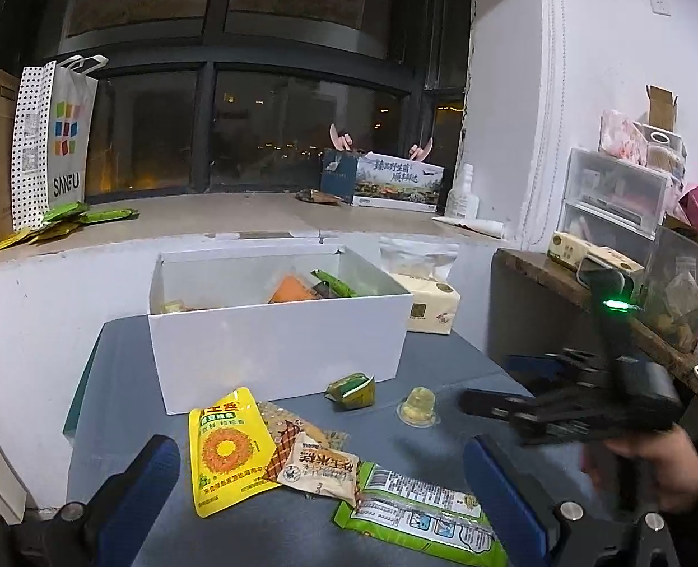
- Tell me if the yellow packet at <226, 447> is beyond 340 mm from the camera. (Y/N)
= N
- Find a beige packet and give the pixel.
= <318, 467>
